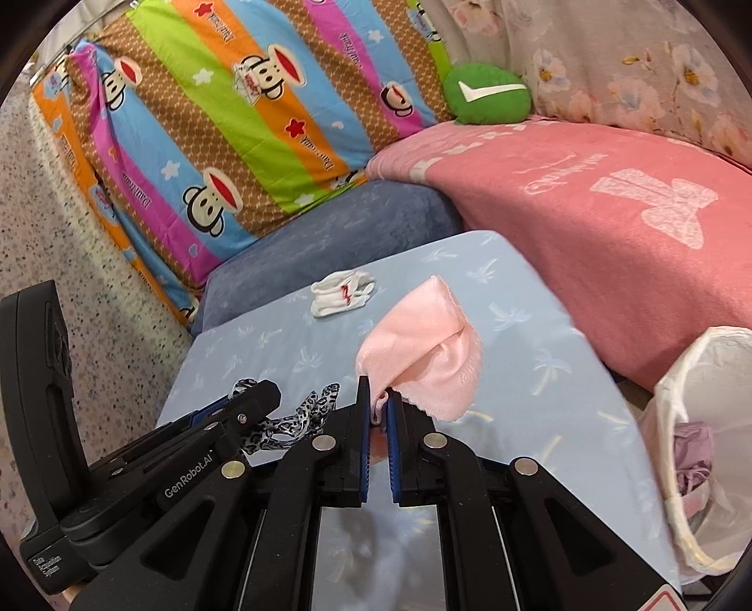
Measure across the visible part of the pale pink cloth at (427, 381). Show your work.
True size ~ 5.3 cm
Edges: (386, 314), (451, 420)
Size in pixels = sqrt((451 - 386)**2 + (420 - 314)**2) = 124 px
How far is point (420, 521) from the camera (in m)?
0.18
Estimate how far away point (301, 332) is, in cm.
42.4
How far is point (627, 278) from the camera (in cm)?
28.3
